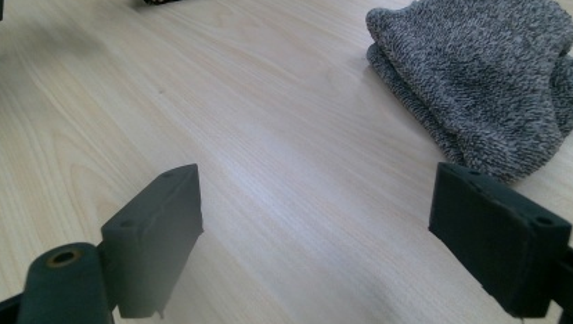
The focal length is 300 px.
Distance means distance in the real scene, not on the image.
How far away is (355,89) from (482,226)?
0.159m

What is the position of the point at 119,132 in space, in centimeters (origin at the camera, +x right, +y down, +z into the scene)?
(-12.0, -2.2, 21.7)

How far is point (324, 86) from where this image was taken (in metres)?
0.223

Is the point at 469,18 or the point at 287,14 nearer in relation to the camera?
the point at 469,18

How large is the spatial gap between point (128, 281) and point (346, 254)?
0.359 ft

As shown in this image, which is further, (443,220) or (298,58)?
(298,58)

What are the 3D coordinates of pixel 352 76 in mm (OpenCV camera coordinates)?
(50, -64, 227)

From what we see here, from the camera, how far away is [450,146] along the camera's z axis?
171 millimetres

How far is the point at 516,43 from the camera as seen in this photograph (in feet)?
0.529

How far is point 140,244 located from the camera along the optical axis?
6.4 centimetres

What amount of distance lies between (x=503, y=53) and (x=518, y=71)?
0.015 metres

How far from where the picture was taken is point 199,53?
26.4 cm

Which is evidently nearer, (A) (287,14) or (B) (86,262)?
(B) (86,262)

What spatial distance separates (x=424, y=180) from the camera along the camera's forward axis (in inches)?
6.71

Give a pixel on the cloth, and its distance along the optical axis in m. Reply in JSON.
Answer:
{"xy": [480, 72], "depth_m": 0.165}

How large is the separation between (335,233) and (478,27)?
0.149 metres

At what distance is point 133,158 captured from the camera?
0.660 feet

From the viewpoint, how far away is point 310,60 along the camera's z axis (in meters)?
0.243
